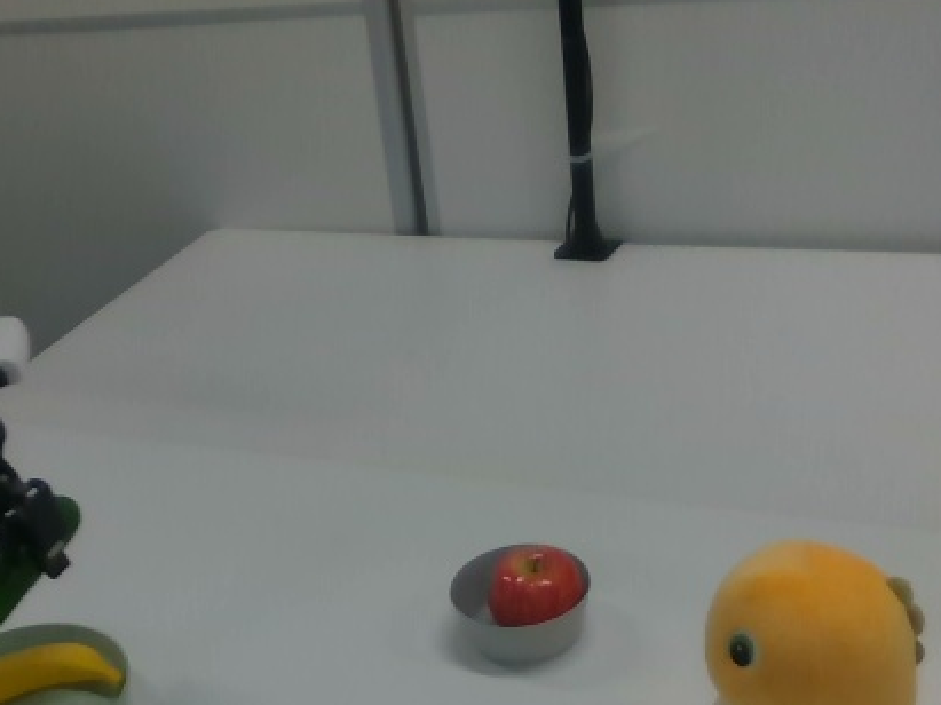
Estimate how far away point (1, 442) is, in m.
1.06
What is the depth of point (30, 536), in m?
1.10
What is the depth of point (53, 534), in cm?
109.5
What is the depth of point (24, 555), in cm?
117.2
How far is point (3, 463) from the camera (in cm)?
106.4
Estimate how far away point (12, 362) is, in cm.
100.2
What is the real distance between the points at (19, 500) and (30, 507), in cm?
1.0
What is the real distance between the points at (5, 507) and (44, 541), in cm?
4.0
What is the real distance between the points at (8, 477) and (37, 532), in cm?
4.8
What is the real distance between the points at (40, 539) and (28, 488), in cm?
4.5
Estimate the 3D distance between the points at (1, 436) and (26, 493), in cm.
5.0
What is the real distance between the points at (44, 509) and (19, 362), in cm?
12.5
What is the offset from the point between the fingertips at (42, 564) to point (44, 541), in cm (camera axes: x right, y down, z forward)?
2.0, -1.9, -7.2
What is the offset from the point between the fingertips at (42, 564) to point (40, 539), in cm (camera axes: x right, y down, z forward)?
1.7, -2.1, -7.6
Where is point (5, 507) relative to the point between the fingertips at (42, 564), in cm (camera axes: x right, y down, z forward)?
-1.0, -4.6, -7.3
